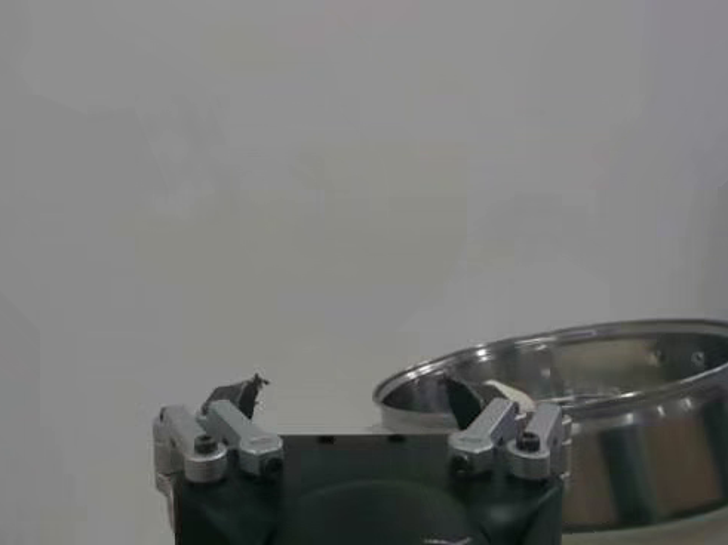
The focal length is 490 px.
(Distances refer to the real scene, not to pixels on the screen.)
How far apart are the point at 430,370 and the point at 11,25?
70.1 cm

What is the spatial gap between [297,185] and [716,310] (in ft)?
2.49

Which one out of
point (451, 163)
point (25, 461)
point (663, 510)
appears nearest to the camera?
point (663, 510)

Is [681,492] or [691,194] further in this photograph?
[691,194]

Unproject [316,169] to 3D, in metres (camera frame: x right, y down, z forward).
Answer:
(-0.072, -0.152, 0.726)

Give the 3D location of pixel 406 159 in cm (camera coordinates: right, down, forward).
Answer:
(6.5, -17.4, 76.4)

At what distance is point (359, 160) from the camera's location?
29.29 inches

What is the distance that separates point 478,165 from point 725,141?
48.8cm

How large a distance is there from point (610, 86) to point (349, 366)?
0.65m

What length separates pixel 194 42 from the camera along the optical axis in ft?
2.24

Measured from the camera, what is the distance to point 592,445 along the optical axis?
11.60 inches

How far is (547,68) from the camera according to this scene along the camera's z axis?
2.749ft

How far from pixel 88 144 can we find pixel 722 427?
73.1 cm

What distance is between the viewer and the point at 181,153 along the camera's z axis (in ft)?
2.21

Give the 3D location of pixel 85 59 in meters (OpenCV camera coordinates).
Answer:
(-0.383, -0.292, 0.643)

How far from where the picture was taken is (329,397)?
0.72m

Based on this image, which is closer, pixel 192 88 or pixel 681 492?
pixel 681 492

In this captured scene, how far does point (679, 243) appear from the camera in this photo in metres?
0.89

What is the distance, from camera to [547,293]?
81.2 cm

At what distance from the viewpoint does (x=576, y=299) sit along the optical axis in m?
0.82

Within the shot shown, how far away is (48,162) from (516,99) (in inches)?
28.06

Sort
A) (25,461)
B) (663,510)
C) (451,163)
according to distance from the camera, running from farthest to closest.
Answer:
(451,163) → (25,461) → (663,510)

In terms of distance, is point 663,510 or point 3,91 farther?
point 3,91
